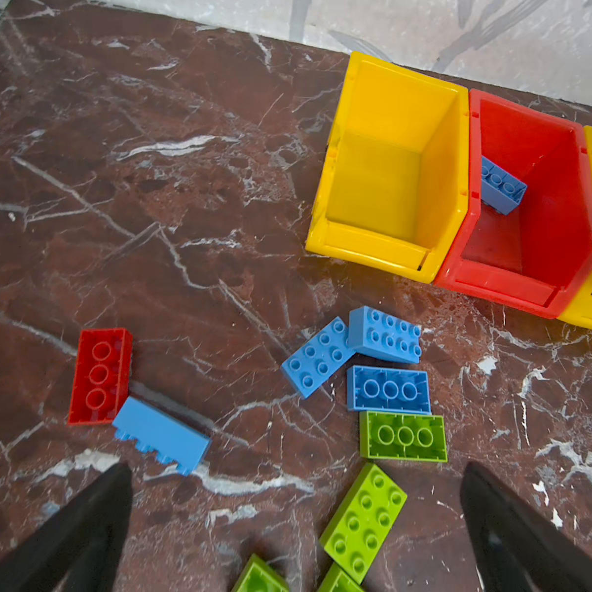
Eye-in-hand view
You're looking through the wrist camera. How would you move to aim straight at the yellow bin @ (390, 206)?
right: 0.107 m / up: 0.007 m

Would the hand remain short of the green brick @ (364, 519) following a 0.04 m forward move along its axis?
yes

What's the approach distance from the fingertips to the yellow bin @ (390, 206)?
0.296 m

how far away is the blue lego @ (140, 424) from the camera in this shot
0.227 m

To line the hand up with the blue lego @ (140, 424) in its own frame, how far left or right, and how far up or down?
left: 0.103 m / down: 0.088 m

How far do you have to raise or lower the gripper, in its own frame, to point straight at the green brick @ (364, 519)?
down: 0.153 m

